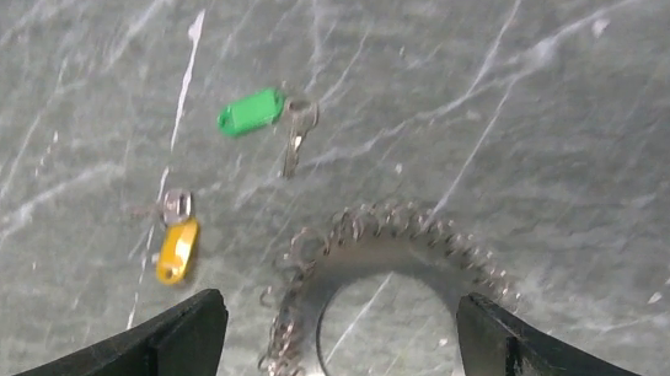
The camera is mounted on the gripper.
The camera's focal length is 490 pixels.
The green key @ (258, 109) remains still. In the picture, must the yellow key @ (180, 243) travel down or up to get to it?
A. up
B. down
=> A. up
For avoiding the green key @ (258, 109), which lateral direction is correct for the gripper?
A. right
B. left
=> A. right
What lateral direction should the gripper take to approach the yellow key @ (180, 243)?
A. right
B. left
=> B. left
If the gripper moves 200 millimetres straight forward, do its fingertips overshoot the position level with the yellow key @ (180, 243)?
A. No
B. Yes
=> B. Yes
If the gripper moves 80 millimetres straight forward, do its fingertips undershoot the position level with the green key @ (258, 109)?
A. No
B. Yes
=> B. Yes
